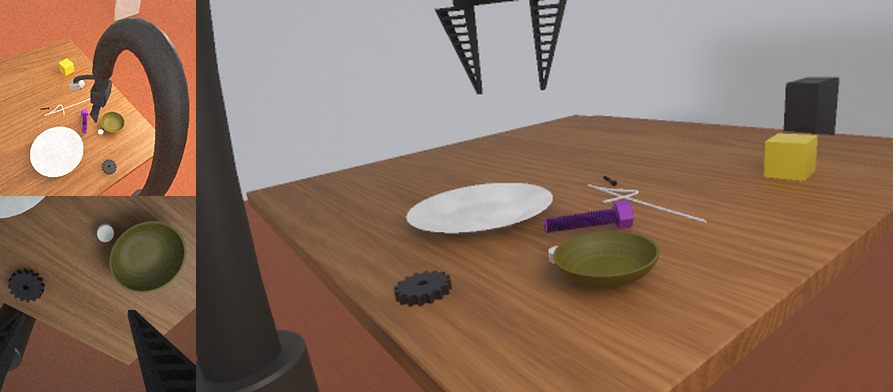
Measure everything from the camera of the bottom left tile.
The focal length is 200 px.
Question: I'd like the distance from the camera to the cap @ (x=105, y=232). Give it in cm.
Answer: 27.2

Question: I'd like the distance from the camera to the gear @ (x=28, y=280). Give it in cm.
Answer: 30.6

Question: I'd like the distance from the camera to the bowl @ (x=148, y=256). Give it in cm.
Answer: 30.3

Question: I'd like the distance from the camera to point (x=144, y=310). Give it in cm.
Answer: 36.2

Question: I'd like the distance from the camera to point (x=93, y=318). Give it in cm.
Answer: 36.5

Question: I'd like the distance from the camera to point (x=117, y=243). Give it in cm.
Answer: 27.4

